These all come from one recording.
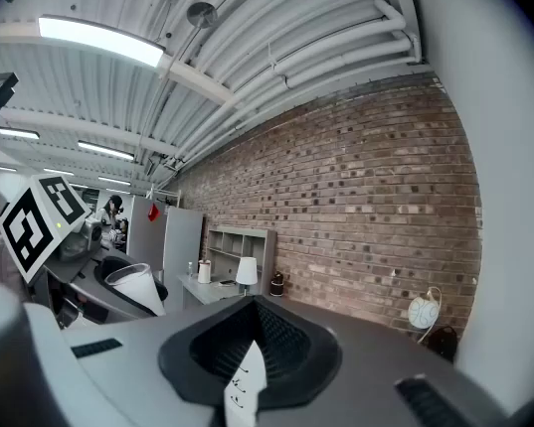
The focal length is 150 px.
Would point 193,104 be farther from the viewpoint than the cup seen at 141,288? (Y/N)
Y

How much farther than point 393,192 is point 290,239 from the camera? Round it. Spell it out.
thirty-nine centimetres

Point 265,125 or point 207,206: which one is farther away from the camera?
point 207,206

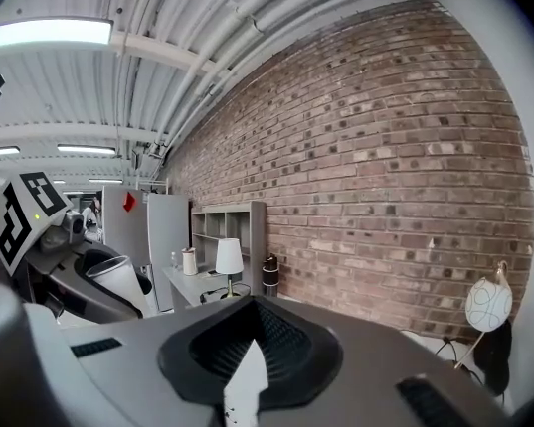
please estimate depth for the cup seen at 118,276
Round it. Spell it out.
ten centimetres

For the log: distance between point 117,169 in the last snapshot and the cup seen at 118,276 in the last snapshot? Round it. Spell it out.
five hundred eighty-two centimetres

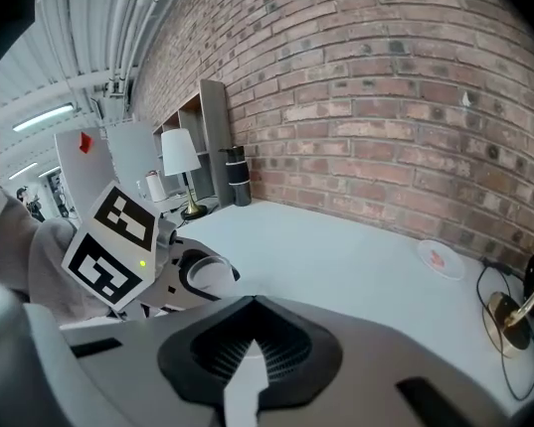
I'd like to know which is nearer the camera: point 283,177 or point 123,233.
point 123,233

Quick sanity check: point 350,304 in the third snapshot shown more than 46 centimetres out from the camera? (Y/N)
N

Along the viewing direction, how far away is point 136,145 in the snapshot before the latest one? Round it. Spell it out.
two hundred fifty-one centimetres

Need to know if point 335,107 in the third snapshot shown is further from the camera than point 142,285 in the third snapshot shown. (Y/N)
Y

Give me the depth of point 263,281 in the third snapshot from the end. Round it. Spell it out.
one hundred seven centimetres

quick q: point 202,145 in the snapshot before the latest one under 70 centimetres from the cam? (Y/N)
N

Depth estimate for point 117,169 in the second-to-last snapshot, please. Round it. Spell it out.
three hundred forty centimetres

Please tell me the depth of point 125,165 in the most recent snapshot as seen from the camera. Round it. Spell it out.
one hundred eleven centimetres

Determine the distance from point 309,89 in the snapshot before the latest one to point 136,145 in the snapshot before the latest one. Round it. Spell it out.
three hundred sixty-eight centimetres

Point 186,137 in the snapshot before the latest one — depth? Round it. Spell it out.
two hundred ten centimetres

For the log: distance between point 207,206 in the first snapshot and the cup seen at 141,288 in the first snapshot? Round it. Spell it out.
two hundred eleven centimetres

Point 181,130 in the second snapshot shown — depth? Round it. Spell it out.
one hundred seventy-nine centimetres

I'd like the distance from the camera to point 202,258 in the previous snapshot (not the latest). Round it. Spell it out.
one hundred forty-six centimetres

